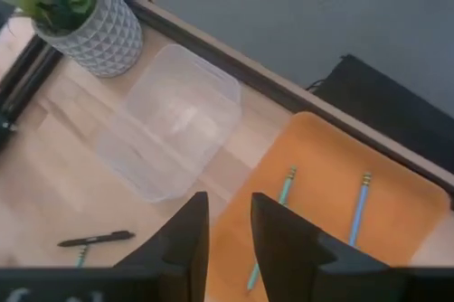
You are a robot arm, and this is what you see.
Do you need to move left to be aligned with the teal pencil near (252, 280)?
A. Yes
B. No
B. No

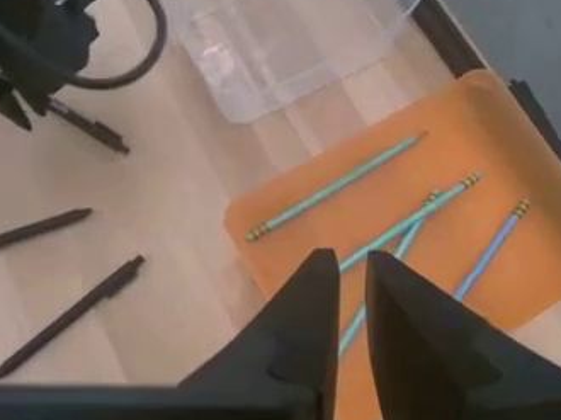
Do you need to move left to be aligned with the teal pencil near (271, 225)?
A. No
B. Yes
B. Yes

